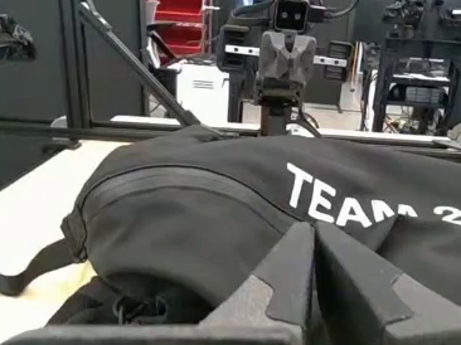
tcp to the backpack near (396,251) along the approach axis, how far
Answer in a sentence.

Moving straight along its axis, the tool tip reaches the level of the backpack near (396,251) after 5.4in.

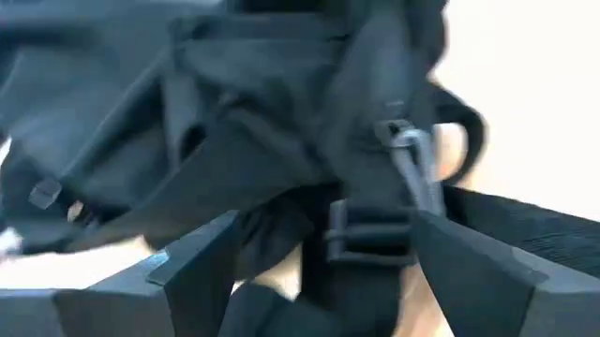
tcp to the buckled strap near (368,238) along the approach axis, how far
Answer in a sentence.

Moving straight along its axis, the tool tip reaches the level of the buckled strap near (368,238) after 0.4in.

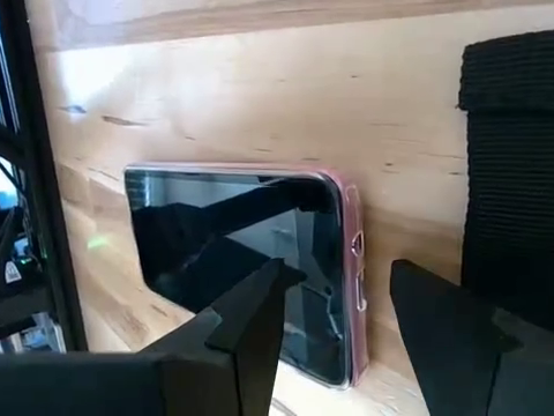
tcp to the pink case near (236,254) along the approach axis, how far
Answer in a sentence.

Moving straight along its axis, the tool tip reaches the level of the pink case near (236,254) after 1.5in.

